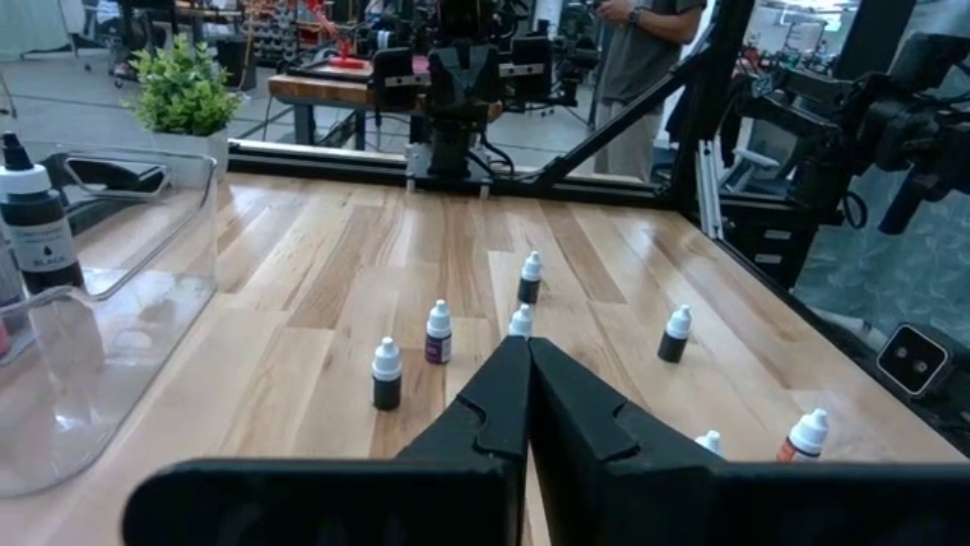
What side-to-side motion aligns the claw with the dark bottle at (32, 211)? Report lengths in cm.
Left: 33.9 centimeters.

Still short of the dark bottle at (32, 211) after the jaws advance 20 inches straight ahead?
Nope.

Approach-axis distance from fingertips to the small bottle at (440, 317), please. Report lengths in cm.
22.6 centimeters.

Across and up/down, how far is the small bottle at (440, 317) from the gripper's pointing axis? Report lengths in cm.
Left: 4.6 centimeters, down: 9.2 centimeters.

